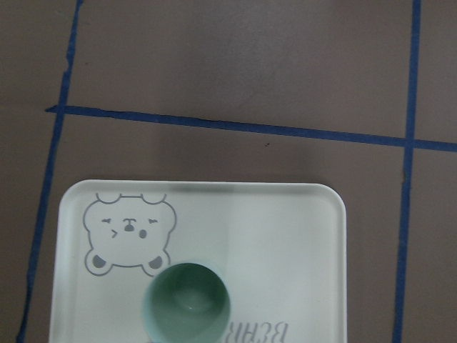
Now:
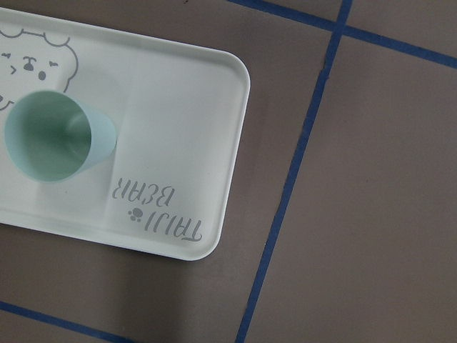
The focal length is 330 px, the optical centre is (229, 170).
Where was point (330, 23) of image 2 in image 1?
[401, 140]
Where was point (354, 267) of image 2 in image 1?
out of view
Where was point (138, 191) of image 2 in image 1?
[251, 333]
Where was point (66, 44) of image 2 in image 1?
[163, 201]
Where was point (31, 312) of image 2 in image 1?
out of view
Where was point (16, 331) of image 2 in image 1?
out of view
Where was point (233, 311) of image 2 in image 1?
out of view
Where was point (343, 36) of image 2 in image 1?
[415, 149]
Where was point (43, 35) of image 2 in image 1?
[141, 196]
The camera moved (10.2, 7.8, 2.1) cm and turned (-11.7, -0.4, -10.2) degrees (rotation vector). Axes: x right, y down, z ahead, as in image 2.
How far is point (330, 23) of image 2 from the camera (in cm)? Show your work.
Match in image 1: (401, 140)
Lens distortion: small
Without the rotation = (401, 140) rotated by (11.7, 0.4, 10.2) degrees = (418, 103)
Disparity in x = 418 - 330 = 88 px
Pixels from centre = 418 - 229 = 189 px
Depth = (focal length * move right - pixels from centre * move ahead) / disparity = (330 * 10.2 - 189 * 2.1) / 88 = (3366 - 396.9) / 88 = 2969.1 / 88 = 33.7 cm
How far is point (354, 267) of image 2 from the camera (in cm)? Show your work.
Match in image 1: out of view, so can't triangulate
Estimated depth ~ 36.6 cm
